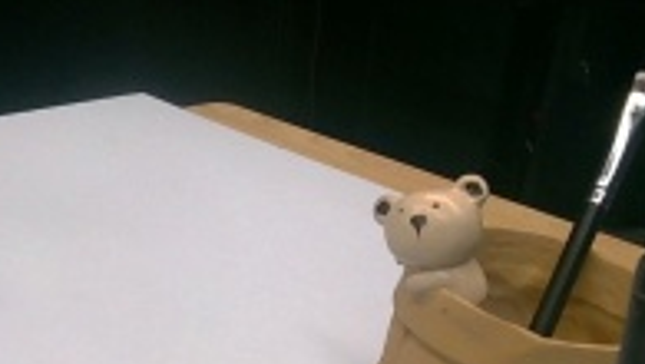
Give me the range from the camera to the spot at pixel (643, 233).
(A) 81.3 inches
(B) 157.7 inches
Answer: (A) 81.3 inches
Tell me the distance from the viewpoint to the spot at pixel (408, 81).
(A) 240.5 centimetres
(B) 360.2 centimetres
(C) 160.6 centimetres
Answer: (C) 160.6 centimetres
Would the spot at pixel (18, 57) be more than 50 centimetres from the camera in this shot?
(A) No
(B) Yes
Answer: (B) Yes
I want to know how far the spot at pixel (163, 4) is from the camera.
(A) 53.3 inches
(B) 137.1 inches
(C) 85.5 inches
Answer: (A) 53.3 inches
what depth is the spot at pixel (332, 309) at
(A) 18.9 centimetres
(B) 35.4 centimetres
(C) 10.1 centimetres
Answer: (B) 35.4 centimetres
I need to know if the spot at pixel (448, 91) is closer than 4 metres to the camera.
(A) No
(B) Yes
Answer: (B) Yes
